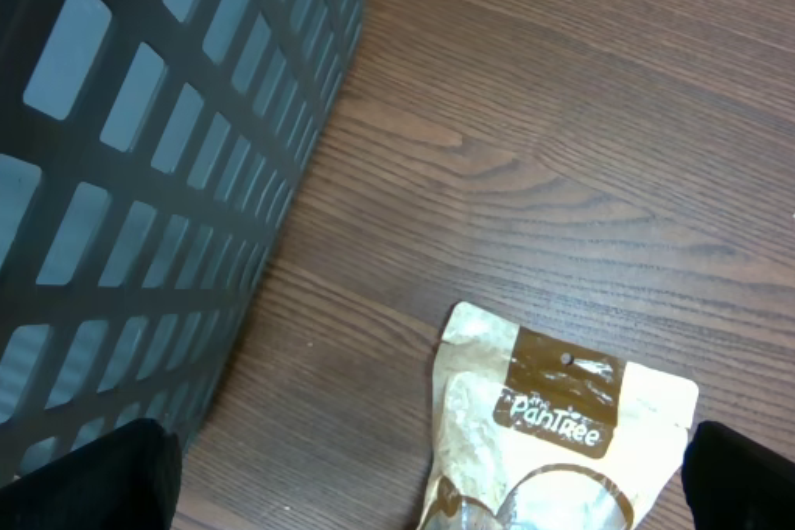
- If the gripper were moved 7.3 cm forward, would its fingertips pass beyond the snack pouch? Reply YES or NO.
= NO
- In the image, does the snack pouch appear to the left of the gripper? Reply YES or NO.
= NO
- Going by the photo, to move the grey basket at <123, 106> to where the snack pouch is, would you go right or left?
= right
- Picture-wise, is the grey basket at <123, 106> up or down from the snack pouch?
= up
- To be at the grey basket at <123, 106>, must the snack pouch go farther from the camera or closer to it?
= closer
